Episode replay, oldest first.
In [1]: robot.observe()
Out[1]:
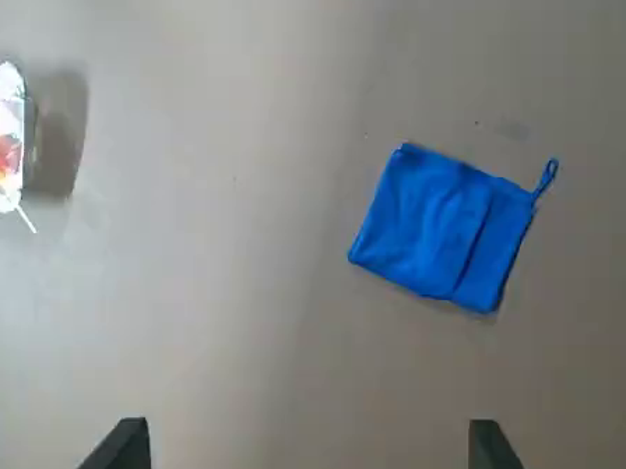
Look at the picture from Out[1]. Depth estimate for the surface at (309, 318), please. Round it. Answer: approx. 62 cm
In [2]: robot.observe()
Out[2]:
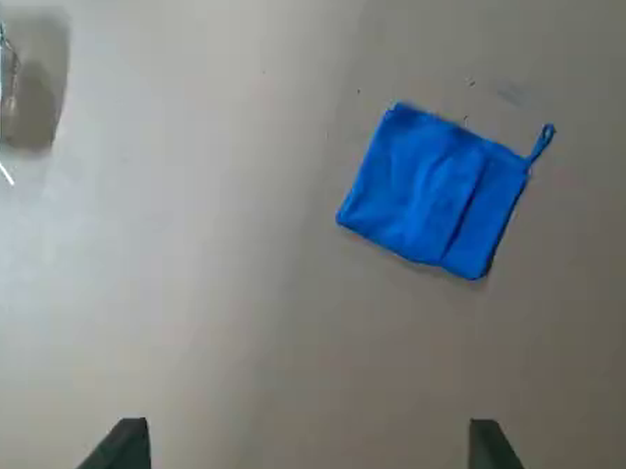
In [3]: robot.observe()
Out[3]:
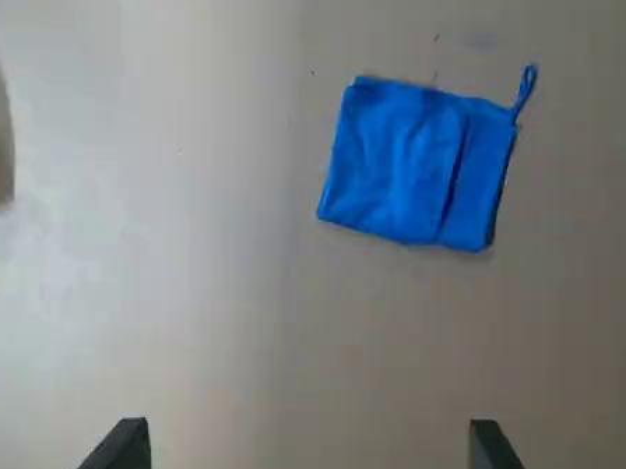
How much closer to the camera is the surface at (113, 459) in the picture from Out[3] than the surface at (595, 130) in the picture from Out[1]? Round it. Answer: 46 cm
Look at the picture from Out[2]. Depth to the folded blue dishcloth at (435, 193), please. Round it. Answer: approx. 58 cm
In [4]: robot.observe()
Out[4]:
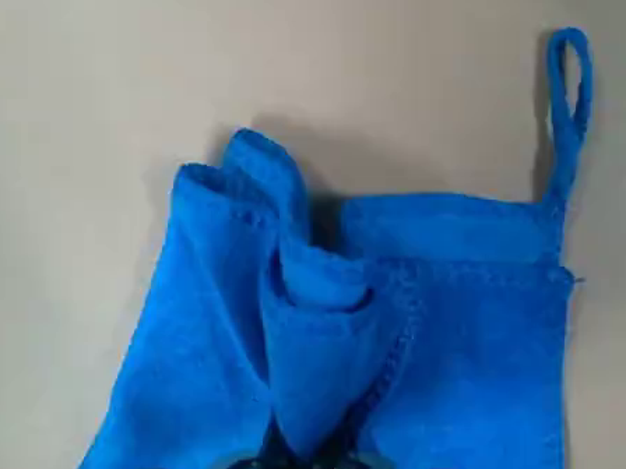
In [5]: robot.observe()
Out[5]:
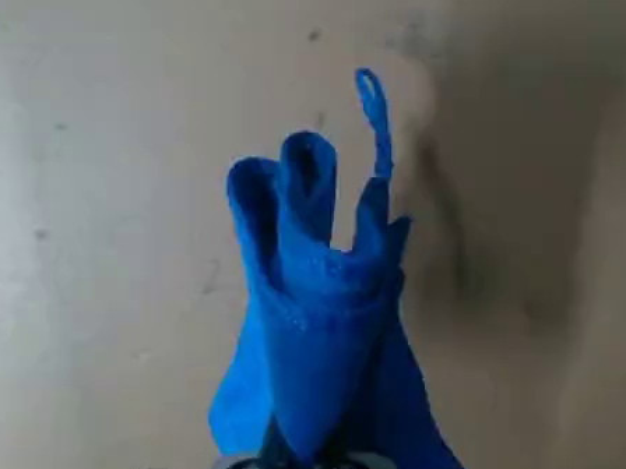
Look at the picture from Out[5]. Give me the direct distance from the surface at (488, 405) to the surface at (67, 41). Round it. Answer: approx. 28 cm
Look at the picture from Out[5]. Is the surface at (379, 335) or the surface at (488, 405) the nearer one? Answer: the surface at (379, 335)
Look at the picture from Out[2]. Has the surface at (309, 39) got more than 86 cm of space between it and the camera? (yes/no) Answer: no
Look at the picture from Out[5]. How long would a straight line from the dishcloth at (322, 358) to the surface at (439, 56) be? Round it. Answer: approx. 16 cm
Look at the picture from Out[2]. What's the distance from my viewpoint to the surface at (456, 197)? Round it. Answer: approx. 57 cm
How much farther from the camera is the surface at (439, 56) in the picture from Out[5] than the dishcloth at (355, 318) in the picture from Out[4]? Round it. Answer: 11 cm
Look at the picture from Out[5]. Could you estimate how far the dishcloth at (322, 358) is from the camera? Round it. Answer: approx. 13 cm
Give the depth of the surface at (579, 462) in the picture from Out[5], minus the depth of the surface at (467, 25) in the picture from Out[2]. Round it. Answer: -25 cm
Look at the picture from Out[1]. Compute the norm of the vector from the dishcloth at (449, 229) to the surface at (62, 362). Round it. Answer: approx. 48 cm
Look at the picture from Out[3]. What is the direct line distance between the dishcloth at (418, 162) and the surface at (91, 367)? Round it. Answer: approx. 42 cm
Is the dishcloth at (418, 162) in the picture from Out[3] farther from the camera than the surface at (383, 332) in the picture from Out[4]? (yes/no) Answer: yes
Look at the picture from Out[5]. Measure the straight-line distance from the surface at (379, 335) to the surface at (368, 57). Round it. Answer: approx. 14 cm
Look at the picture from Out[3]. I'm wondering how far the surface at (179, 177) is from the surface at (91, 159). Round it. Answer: approx. 9 cm
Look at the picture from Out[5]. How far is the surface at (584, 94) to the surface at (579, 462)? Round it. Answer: approx. 21 cm
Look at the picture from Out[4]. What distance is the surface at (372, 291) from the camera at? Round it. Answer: approx. 13 cm
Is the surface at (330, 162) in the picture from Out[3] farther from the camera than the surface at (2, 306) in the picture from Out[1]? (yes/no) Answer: no
